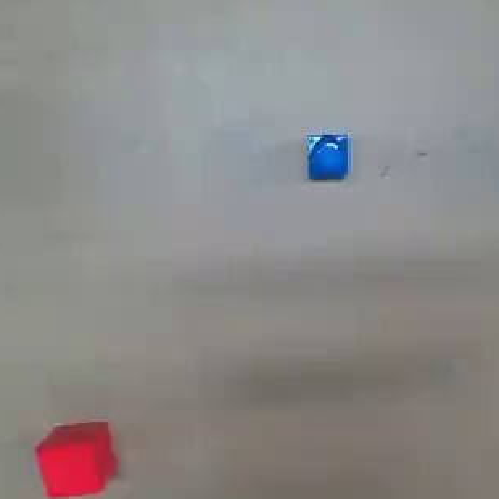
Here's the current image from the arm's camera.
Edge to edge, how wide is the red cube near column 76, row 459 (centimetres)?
6.4

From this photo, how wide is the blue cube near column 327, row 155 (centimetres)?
3.1

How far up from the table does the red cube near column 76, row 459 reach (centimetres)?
5.5

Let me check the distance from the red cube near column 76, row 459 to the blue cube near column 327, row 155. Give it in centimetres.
32.7

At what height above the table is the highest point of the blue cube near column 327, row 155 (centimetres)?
3.7

